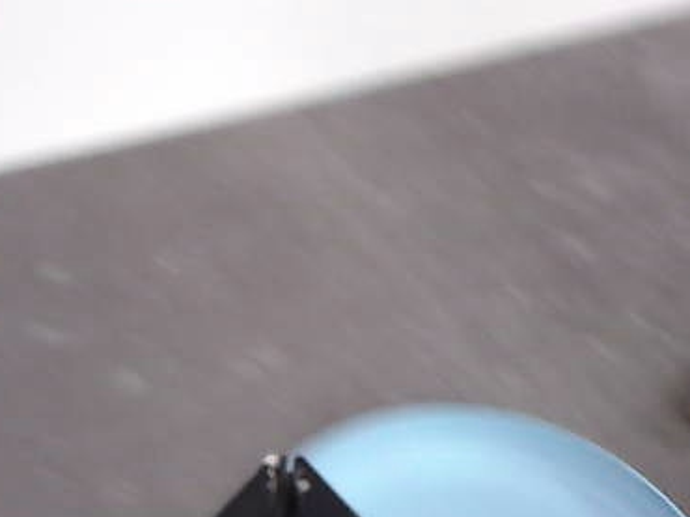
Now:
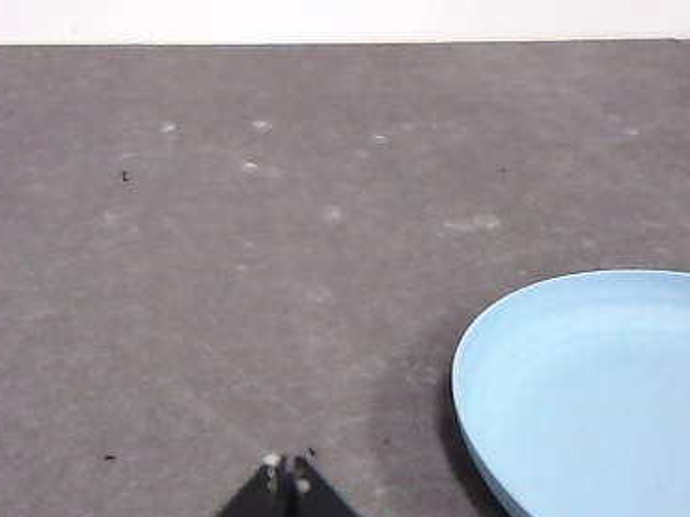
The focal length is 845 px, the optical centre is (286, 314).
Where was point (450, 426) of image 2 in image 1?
out of view
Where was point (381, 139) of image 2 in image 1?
[171, 266]
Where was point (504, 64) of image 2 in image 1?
[281, 146]
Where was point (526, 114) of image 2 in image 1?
[302, 211]
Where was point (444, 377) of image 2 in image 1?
out of view
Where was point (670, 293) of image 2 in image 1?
[419, 430]
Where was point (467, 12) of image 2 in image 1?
[239, 97]
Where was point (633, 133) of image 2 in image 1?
[397, 214]
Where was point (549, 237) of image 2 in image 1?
[325, 367]
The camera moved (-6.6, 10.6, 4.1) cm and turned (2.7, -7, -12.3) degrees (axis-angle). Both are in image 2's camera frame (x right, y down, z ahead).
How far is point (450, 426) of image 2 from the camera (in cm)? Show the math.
Match in image 1: out of view, so can't triangulate
Depth ~ 32.0 cm
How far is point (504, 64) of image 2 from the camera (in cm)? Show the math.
Match in image 1: (281, 146)
Lens distortion: small
Without the rotation = (281, 146) rotated by (-2.7, 7, 12.3) degrees = (415, 199)
Parallax in y = 199 - 64 = 135 px
Pixels from centre = 199 - 314 = -115 px
Depth = (focal length * move down - pixels from centre * move ahead) / parallax = (845 * 10.6 - (-115) * 4.1) / 135 = (8957 - (-471.5)) / 135 = 9428.5 / 135 = 69.8 cm
